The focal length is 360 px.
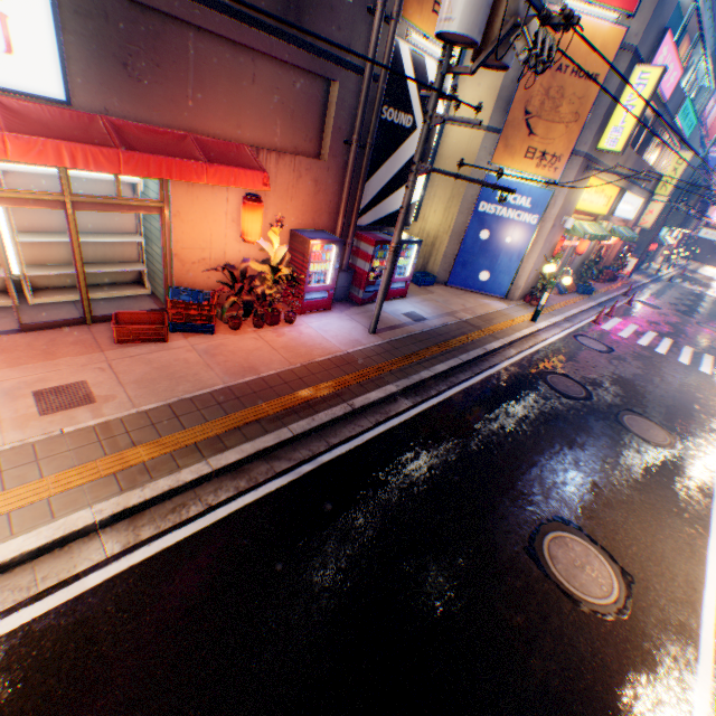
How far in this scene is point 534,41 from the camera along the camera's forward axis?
5309 millimetres

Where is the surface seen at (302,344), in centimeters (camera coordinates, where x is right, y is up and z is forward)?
(-133, 33, 857)

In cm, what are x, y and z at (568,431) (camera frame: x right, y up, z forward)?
(487, -169, 827)

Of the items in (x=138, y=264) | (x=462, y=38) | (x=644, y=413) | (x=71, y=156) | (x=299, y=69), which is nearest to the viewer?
(x=71, y=156)

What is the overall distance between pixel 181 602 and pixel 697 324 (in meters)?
27.9

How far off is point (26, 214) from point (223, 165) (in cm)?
420

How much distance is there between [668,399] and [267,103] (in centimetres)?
1368

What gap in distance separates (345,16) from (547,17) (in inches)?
169

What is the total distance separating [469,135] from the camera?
1303cm

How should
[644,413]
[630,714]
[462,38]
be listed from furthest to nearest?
[644,413] → [462,38] → [630,714]

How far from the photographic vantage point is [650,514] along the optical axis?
6527 mm

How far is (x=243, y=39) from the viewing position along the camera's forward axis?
6.56 metres

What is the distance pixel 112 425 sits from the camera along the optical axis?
209 inches

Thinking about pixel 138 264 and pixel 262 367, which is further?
pixel 138 264

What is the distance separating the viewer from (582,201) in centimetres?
1556

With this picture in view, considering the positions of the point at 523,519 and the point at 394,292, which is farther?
the point at 394,292

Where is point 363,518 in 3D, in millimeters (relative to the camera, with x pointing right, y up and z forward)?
(72, -2309, 5148)

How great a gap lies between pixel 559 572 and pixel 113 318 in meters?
9.34

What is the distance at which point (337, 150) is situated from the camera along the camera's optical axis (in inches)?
356

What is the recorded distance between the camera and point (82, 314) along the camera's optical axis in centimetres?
759

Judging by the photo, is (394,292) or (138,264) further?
(394,292)

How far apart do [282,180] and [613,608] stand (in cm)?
988

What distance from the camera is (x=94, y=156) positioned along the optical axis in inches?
207
